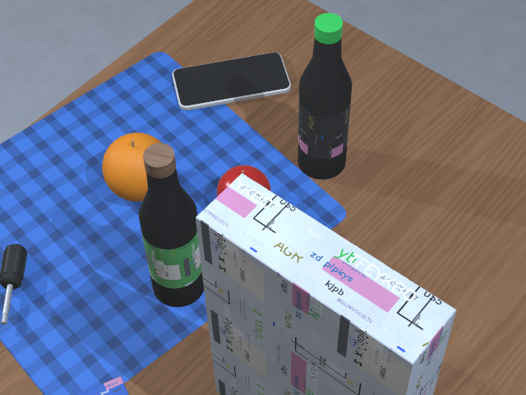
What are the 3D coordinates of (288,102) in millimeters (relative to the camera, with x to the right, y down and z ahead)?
(34, -124, 1286)

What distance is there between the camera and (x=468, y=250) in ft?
3.747

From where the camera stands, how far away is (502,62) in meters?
2.566

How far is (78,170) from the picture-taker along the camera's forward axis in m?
1.222

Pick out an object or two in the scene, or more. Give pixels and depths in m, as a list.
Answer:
- box (310,306): 0.756 m
- screwdriver (11,273): 1.104 m

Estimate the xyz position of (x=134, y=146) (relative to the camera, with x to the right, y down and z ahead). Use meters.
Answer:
(-0.150, -0.060, 1.144)

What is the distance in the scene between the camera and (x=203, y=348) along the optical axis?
1.070m

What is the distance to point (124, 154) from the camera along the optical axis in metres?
1.140

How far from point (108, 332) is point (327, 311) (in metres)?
0.411

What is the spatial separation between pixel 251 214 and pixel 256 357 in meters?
0.173

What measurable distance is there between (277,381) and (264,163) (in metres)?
0.385

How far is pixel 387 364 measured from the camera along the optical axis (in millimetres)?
733

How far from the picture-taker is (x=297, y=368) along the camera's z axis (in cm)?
85.2

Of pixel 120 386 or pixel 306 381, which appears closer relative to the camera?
pixel 306 381

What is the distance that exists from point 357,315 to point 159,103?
2.068 ft

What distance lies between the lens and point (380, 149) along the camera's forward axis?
123.6cm

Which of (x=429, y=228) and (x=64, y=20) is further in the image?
(x=64, y=20)

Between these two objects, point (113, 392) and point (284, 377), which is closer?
point (284, 377)
